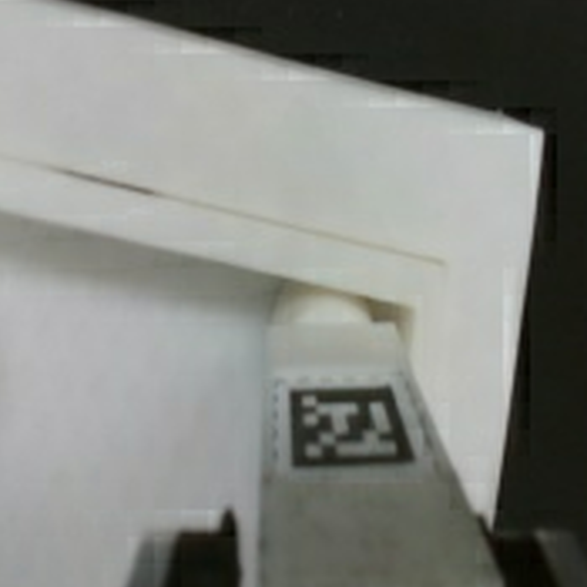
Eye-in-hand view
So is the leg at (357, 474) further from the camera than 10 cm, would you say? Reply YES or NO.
NO
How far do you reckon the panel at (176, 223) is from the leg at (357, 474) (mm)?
About 67 mm
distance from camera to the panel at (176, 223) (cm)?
About 12.5 cm
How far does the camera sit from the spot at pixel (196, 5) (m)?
About 0.144 m
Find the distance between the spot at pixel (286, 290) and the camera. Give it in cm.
About 14.6 cm
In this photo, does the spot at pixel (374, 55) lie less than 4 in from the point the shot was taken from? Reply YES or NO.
NO
